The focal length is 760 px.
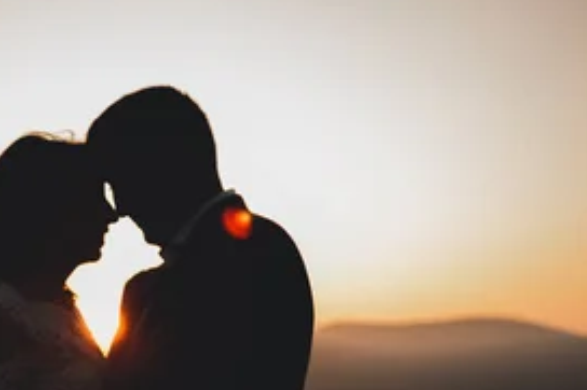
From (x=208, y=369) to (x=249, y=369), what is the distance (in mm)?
157

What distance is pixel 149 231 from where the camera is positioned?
2.68 meters

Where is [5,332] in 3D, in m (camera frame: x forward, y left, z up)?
(2.74, 1.09, -0.52)

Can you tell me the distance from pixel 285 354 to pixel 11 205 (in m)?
1.31

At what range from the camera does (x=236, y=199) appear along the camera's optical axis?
262 centimetres

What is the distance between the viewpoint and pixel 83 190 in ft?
10.0

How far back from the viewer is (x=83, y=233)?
10.1 feet

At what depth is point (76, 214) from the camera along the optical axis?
3.05m

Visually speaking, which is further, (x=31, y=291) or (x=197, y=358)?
(x=31, y=291)

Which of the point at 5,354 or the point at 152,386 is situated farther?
the point at 5,354

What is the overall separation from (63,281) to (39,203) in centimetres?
35

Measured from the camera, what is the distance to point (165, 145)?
8.77 ft

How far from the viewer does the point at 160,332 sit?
7.41 ft

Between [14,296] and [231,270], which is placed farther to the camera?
[14,296]

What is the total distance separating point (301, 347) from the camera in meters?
2.60

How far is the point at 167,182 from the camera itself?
2.67 metres

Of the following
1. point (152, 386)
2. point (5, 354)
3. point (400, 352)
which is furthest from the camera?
point (400, 352)

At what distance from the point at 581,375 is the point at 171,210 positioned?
5571cm

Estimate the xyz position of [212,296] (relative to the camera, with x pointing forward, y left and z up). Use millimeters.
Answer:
(2329, 251, -314)

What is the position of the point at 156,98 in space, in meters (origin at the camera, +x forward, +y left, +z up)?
(2.74, 0.50, 0.35)

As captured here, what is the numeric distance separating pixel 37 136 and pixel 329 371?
171ft

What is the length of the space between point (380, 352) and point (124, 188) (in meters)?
71.0

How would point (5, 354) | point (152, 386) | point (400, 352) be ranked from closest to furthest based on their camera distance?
point (152, 386)
point (5, 354)
point (400, 352)
